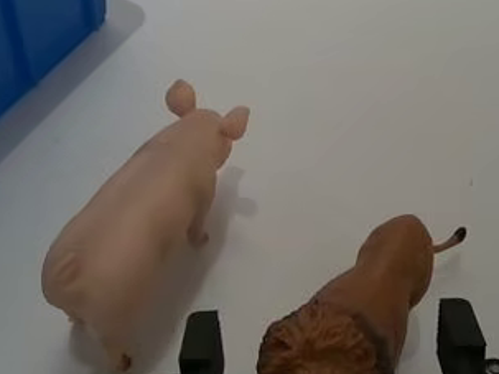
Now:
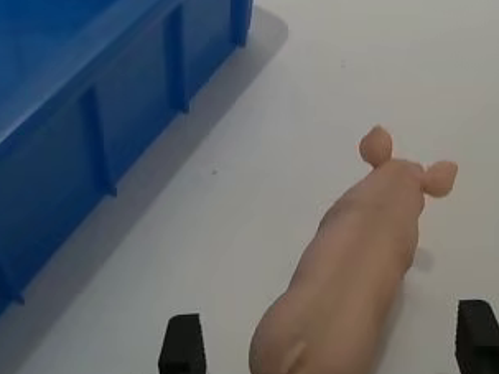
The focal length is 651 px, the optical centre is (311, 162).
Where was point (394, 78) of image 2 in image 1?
[241, 53]
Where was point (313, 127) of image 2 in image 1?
[158, 98]
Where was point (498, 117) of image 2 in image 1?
[336, 84]
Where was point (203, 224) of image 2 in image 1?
[41, 184]
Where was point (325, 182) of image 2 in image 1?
hidden
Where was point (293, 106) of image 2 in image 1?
[141, 80]
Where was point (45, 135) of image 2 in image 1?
out of view
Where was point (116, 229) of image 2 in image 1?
out of view
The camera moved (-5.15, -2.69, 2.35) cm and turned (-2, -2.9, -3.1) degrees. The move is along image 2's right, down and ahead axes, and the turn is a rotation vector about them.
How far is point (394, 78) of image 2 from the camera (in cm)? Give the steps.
In image 1: (241, 53)
Lens distortion: small
Without the rotation = (241, 53) rotated by (2, 2.9, 3.1) degrees = (280, 27)
Shift in x = 280 - 394 = -114 px
Pixels from centre = 280 - 311 = -31 px
Depth = (focal length * move right - pixels from centre * move ahead) / shift = (651 * (-5.15) - (-31) * 2.35) / (-114) = (-3352.65 - (-72.85)) / (-114) = -3279.8 / (-114) = 28.8 cm
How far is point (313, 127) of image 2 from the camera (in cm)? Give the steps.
In image 1: (158, 98)
Lens distortion: small
Without the rotation = (158, 98) rotated by (2, 2.9, 3.1) degrees = (196, 69)
Shift in x = 196 - 313 = -117 px
Pixels from centre = 196 - 311 = -115 px
Depth = (focal length * move right - pixels from centre * move ahead) / shift = (651 * (-5.15) - (-115) * 2.35) / (-117) = (-3352.65 - (-270.25)) / (-117) = -3082.4 / (-117) = 26.3 cm
